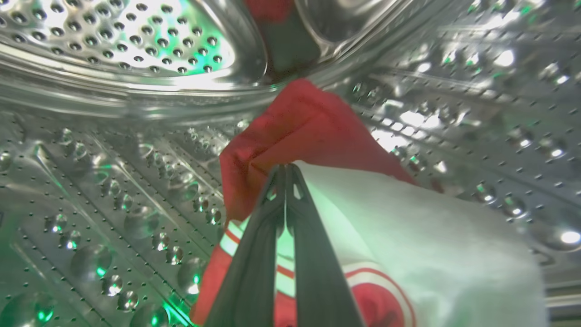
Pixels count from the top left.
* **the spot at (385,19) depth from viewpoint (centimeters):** 23
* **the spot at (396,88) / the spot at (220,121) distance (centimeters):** 19
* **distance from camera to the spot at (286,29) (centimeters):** 22
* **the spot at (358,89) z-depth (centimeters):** 25
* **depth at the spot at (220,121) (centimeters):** 24
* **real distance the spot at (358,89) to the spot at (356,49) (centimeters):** 5
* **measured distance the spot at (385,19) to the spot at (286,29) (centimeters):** 10
